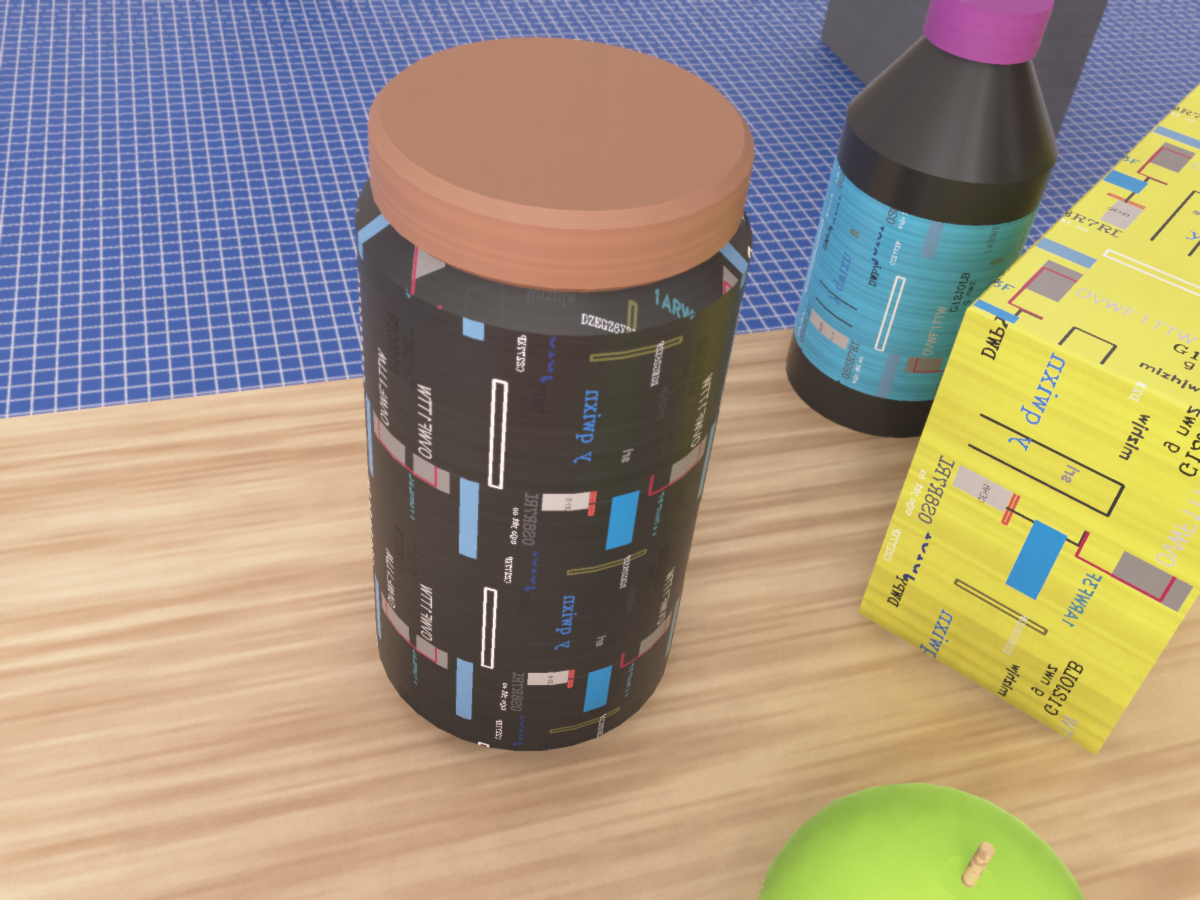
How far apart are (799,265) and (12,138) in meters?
1.093

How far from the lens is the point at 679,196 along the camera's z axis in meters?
0.190

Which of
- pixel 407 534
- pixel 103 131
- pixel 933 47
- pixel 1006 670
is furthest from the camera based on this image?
pixel 103 131

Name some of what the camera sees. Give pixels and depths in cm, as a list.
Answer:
- jar [542,373]: 19.9 cm

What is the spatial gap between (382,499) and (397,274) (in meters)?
0.058

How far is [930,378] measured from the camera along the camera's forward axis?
35.9cm

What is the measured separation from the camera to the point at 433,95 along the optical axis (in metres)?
0.208

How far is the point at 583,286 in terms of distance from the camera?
19.1 cm

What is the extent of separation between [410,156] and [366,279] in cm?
2.8

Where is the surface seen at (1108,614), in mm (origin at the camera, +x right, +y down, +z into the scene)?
(113, 36, 268)

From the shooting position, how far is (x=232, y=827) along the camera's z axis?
0.257 metres

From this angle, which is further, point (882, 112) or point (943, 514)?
point (882, 112)

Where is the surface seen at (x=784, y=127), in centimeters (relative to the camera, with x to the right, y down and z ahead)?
(29.0, -50.8, 190.4)

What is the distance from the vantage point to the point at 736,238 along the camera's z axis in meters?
0.214

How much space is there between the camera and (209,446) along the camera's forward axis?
343mm

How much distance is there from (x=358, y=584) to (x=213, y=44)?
1851 mm

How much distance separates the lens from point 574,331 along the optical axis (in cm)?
19.4

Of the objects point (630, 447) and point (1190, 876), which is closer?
point (630, 447)
